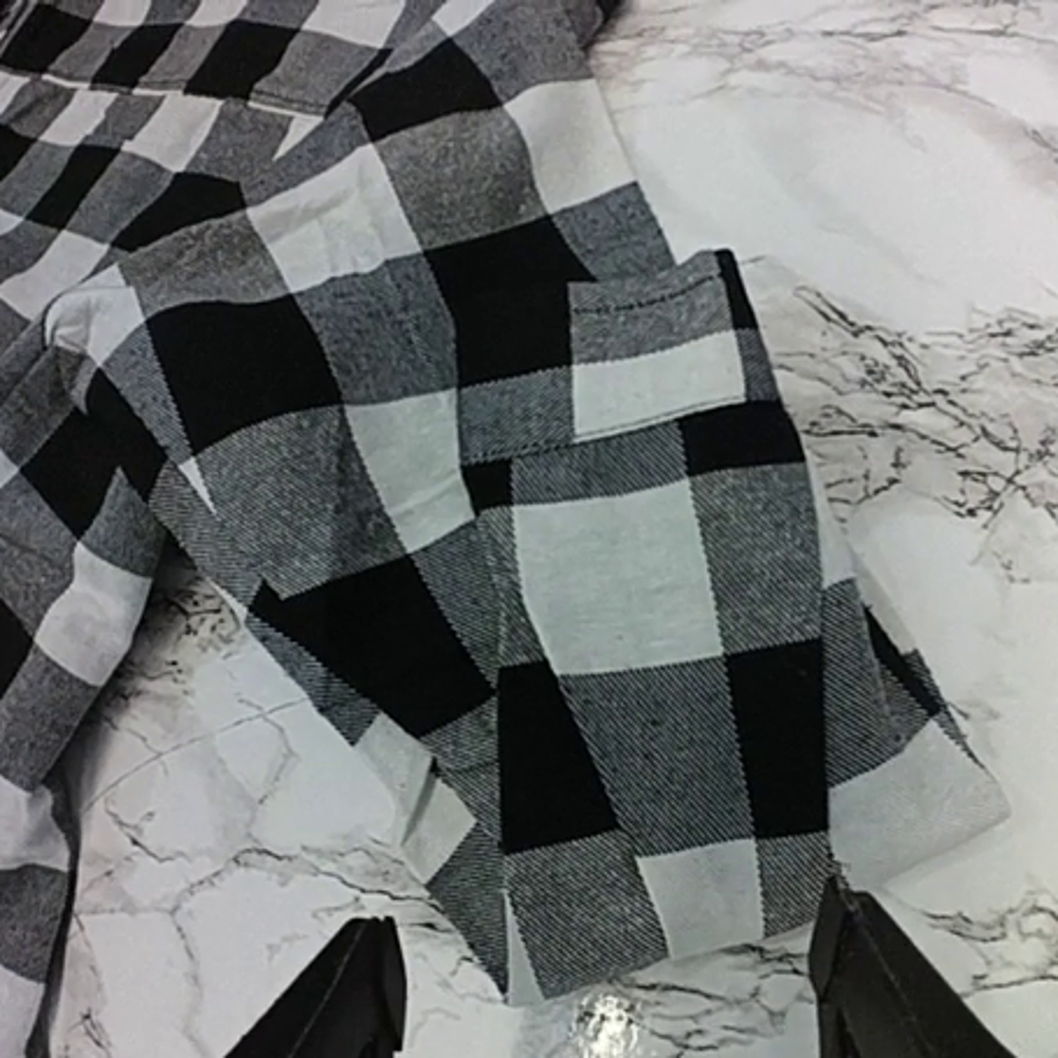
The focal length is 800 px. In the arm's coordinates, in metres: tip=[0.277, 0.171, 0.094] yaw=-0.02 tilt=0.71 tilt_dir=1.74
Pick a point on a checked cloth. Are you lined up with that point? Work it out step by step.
Checked cloth: at (298, 291)
Spot straight below the gripper: (636, 878)
Offset right in the image ~ -0.082 m
Offset up in the image ~ 0.139 m
Image right, in the arm's axes = (cos(yaw), sin(yaw)) = (cos(-0.02), sin(-0.02)) = (1.000, -0.020)
Image up, in the arm's axes = (-sin(yaw), cos(yaw)) = (0.020, 1.000)
Move = offset right * image right + offset up * image up = -0.082 * (1.000, -0.020) + 0.139 * (0.020, 1.000) = (-0.079, 0.141) m
Goal = tip + move = (0.277, 0.171) + (-0.079, 0.141) = (0.198, 0.312) m
Length of the move = sqrt((-0.079)**2 + 0.141**2) = 0.162 m
Lined up (within 0.02 m)? 0.162 >= 0.02, so no
